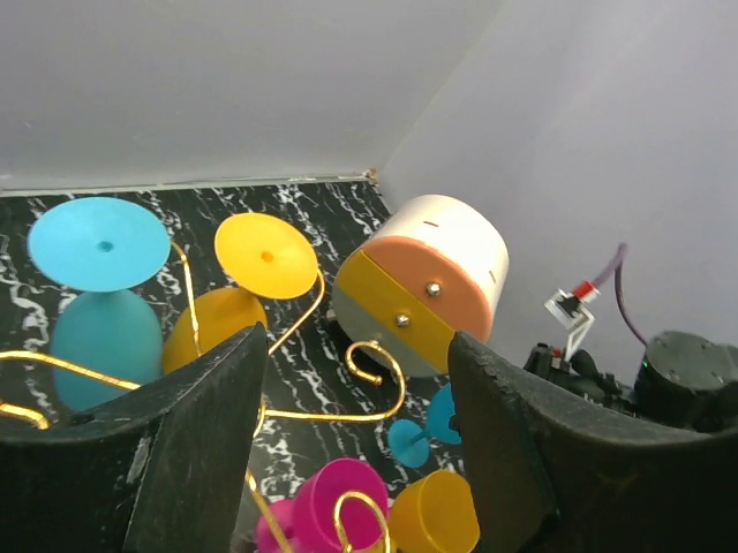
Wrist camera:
Q1. Before grasping the thin blue foot disc at (93, 244), does the gripper need to go left?
A1. Yes

Q2. Is the thin blue foot disc at (93, 244) beyond where the jaws end up after a 44mm advance along their pointing direction?
A2. Yes

